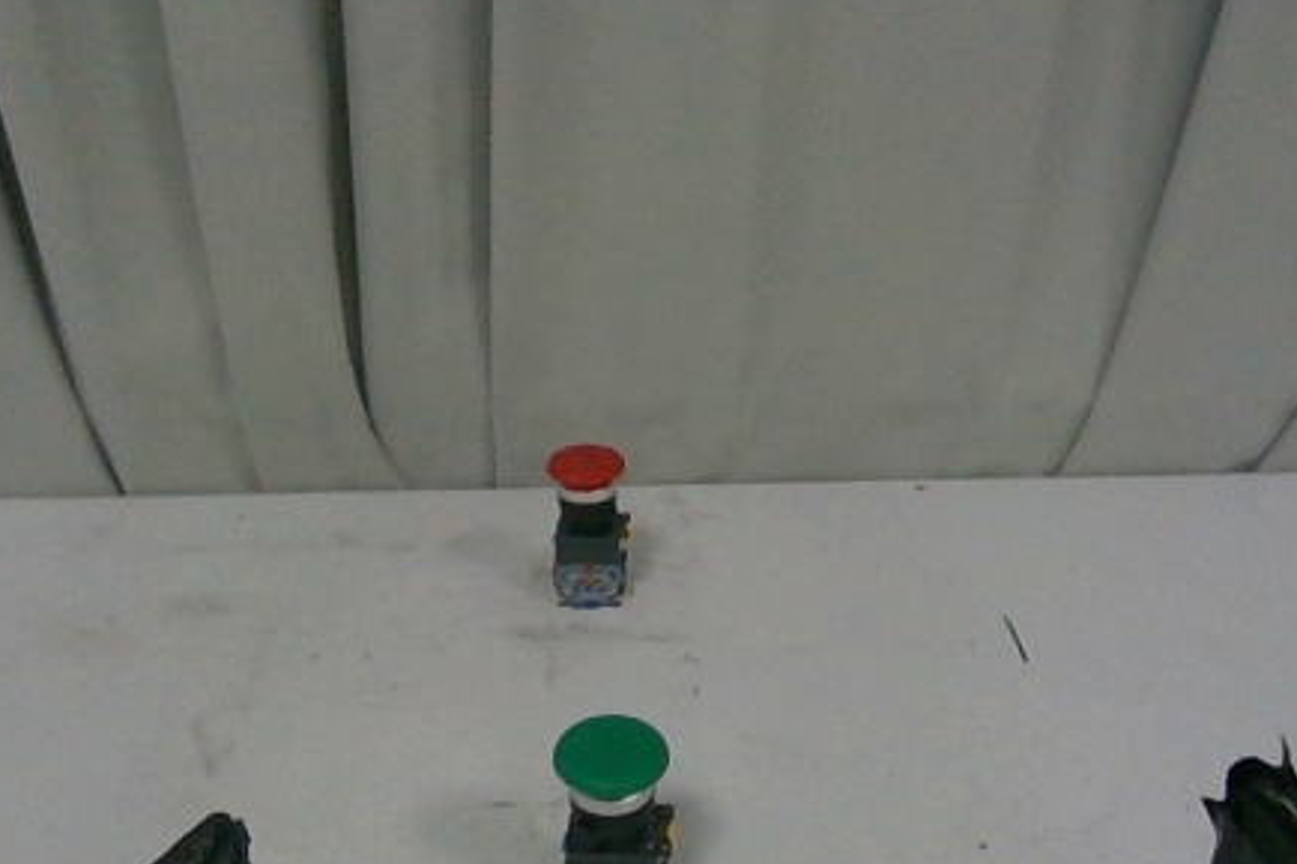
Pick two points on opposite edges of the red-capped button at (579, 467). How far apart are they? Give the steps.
Physical size ≈ 3.6 cm
Endpoints: (548, 467), (623, 467)
Apparent size = 623 - 548 = 75 px
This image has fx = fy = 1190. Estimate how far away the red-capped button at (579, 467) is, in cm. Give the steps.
Depth = focal length * physical size / apparent size = 1190 * 3.6 / 75 = 57.1 cm
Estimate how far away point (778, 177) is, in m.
0.597
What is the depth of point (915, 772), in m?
0.494
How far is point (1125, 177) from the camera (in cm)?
59.3
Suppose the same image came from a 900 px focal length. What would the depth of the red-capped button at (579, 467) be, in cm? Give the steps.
Depth = focal length * physical size / apparent size = 900 * 3.6 / 75 = 43.2 cm
